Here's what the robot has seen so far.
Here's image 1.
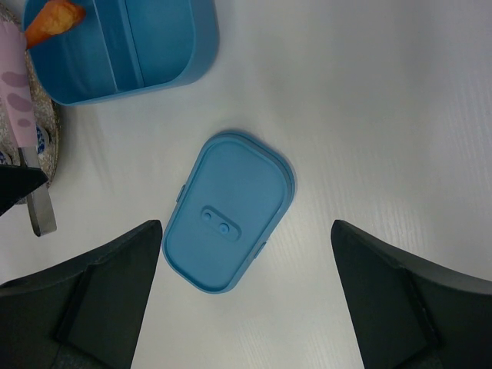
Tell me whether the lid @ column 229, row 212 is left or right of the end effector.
Left, no doubt.
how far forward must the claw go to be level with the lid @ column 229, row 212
0.095 m or so.
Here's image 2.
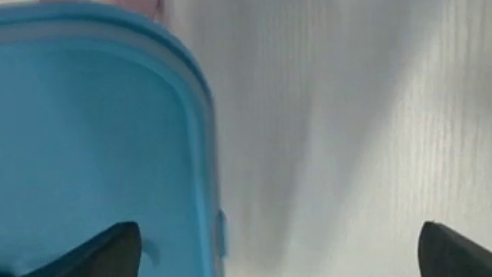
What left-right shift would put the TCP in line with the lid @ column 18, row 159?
Approximately 0.071 m left.
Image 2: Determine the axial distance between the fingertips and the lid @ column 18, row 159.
Looks like 0.014 m.
